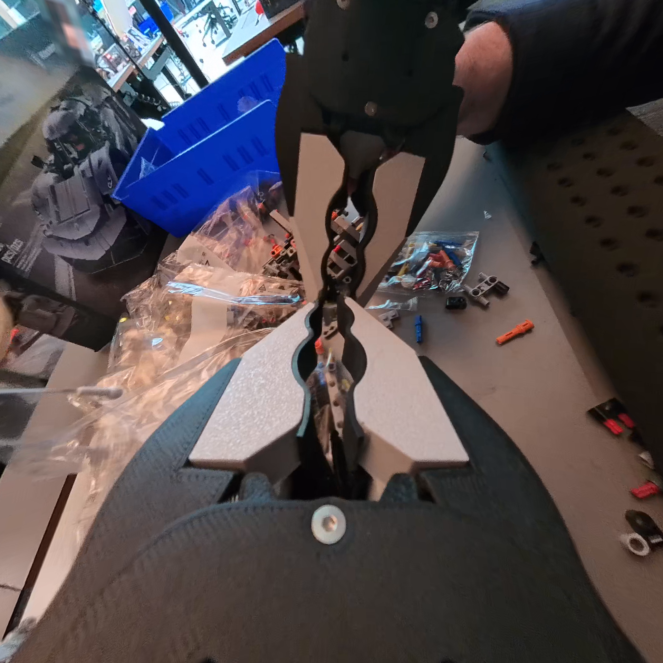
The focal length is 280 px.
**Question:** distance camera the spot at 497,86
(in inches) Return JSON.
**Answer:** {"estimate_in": 8.3}

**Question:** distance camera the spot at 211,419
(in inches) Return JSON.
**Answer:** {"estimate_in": 2.9}

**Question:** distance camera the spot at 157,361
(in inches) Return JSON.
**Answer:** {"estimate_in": 12.5}

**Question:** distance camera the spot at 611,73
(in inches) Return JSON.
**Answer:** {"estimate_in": 8.2}

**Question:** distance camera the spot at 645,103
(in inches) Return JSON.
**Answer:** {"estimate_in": 9.1}

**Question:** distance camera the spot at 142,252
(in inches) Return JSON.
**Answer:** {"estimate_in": 18.4}

